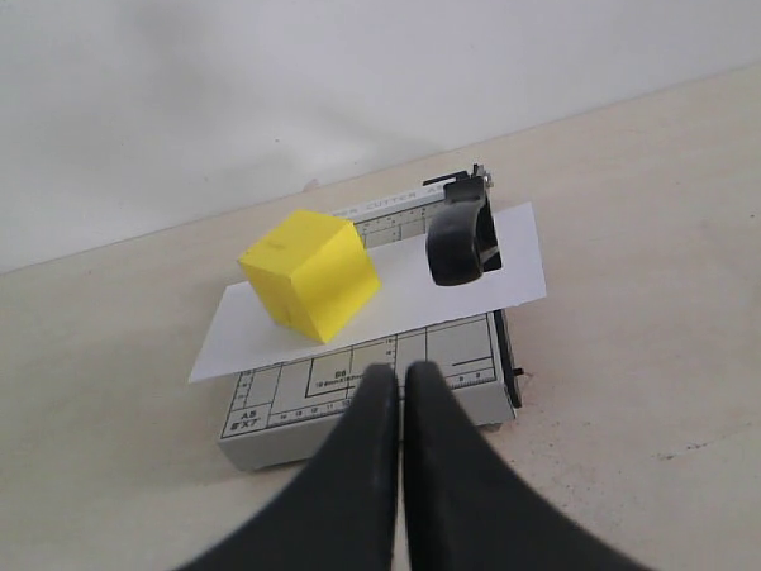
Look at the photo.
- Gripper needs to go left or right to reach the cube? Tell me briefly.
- Pretty sure it's left.
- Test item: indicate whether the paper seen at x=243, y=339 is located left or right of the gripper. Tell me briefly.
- Left, that's it.
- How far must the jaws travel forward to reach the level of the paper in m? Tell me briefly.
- Around 0.294 metres forward.
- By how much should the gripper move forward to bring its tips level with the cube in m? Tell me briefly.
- The cube is 0.262 metres ahead.
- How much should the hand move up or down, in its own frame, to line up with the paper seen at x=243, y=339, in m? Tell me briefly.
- The gripper should go 0.151 metres down.
